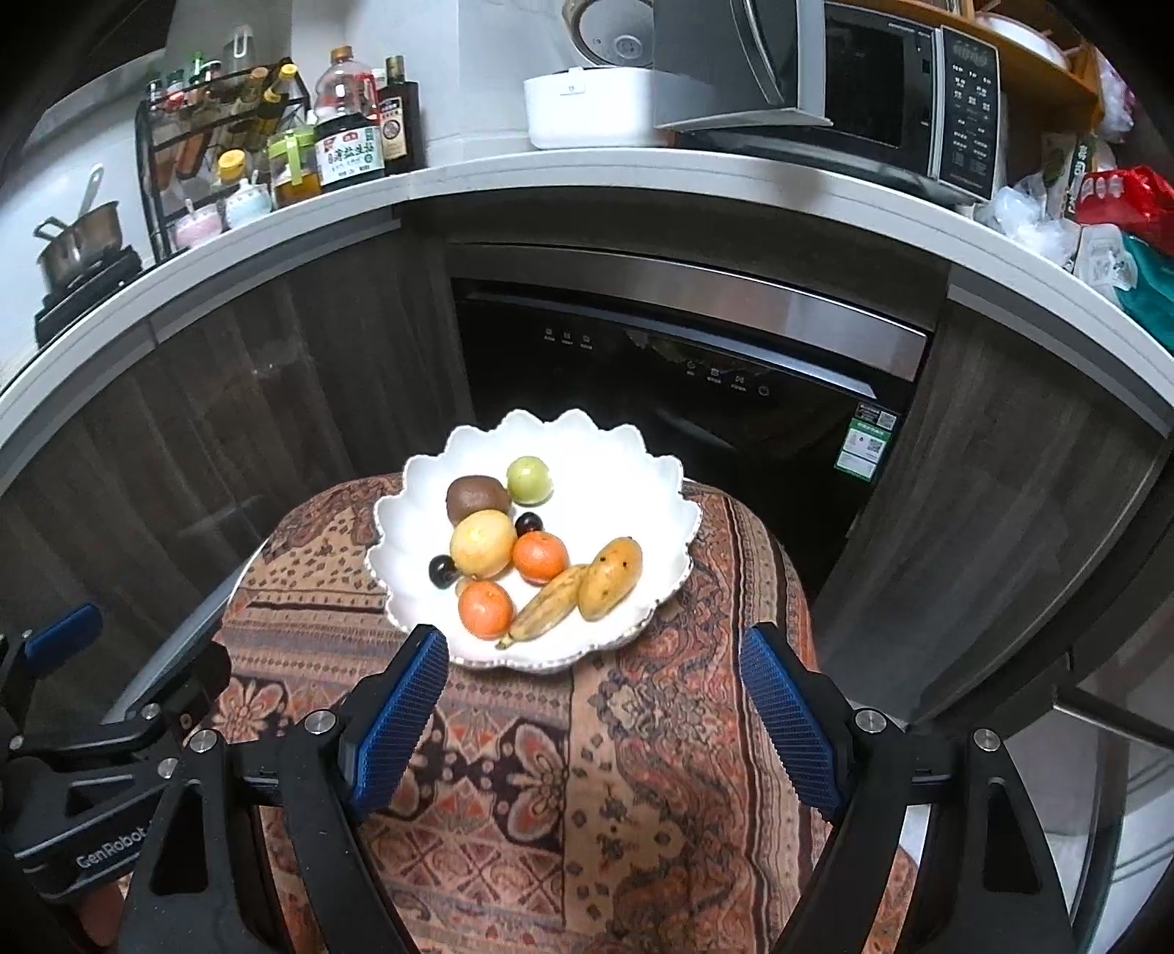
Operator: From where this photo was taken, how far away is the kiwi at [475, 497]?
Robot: ~0.411 m
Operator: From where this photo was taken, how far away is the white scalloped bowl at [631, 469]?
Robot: ~0.445 m
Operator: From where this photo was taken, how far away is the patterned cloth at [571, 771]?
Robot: ~0.282 m
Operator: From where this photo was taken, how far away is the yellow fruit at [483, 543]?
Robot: ~0.371 m
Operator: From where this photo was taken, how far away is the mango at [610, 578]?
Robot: ~0.345 m
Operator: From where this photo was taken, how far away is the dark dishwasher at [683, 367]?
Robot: ~0.475 m
